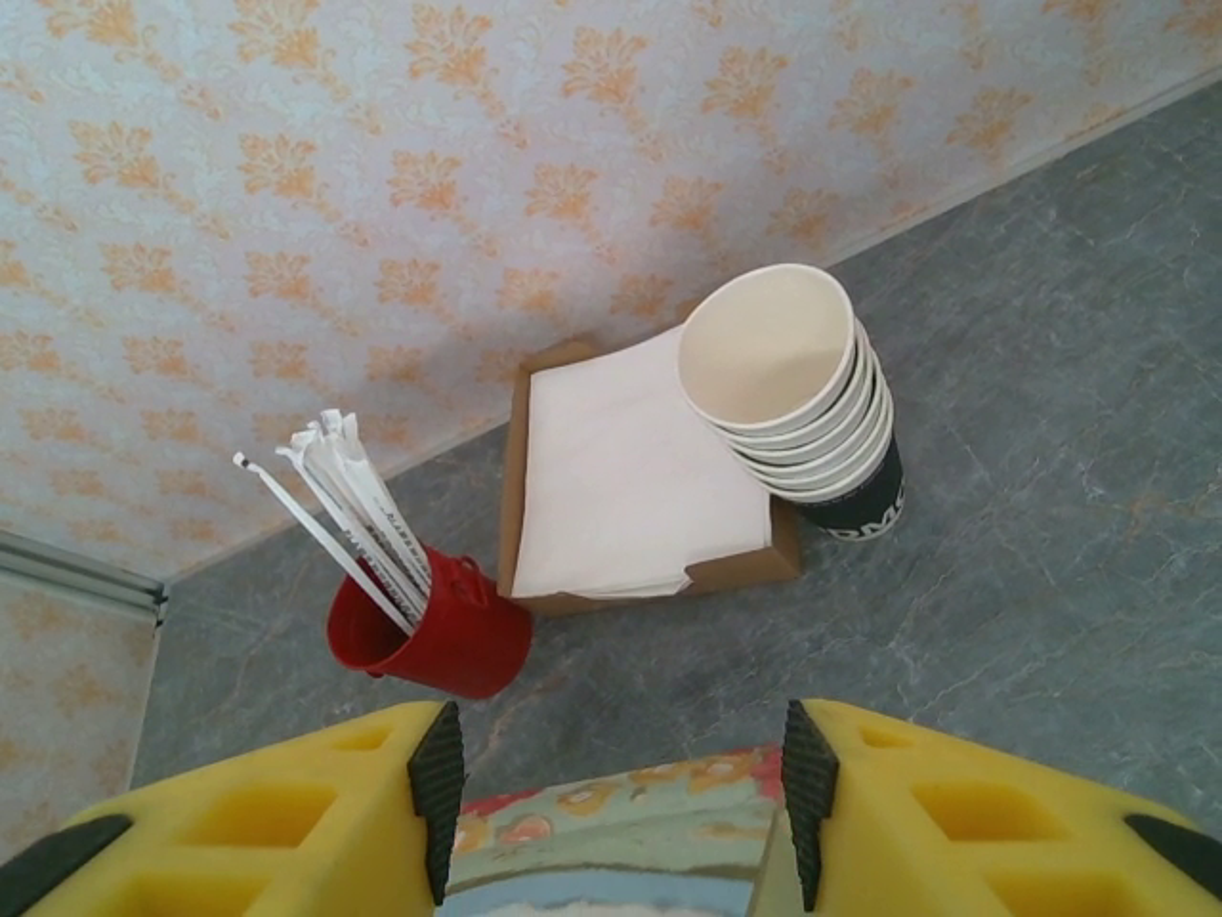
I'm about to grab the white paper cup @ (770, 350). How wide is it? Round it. Roughly 0.08 m.
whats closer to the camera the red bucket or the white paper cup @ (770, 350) The white paper cup is closest.
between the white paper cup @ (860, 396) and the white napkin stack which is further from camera My answer is the white napkin stack.
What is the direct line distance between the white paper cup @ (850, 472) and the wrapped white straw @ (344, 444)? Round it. Looks like 0.30 m.
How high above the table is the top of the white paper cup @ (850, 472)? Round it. It reaches 0.12 m.
